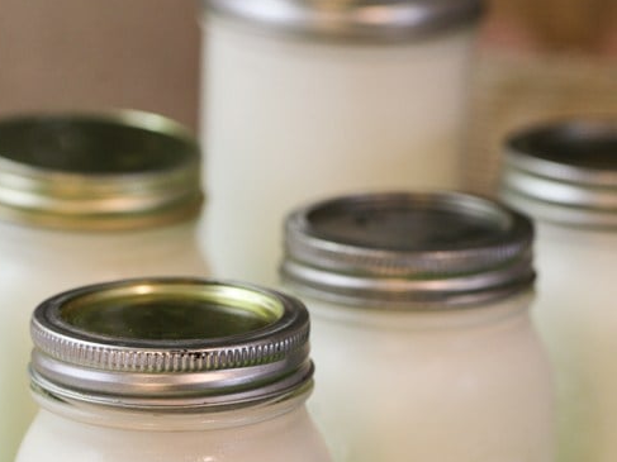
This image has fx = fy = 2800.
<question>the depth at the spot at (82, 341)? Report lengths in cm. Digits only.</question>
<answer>70.7</answer>
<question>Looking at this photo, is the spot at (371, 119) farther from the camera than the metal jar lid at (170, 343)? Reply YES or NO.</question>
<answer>YES</answer>
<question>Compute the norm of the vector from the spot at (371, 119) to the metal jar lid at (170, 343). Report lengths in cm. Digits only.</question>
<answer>22.5</answer>
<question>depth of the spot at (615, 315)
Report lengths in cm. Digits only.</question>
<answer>86.7</answer>
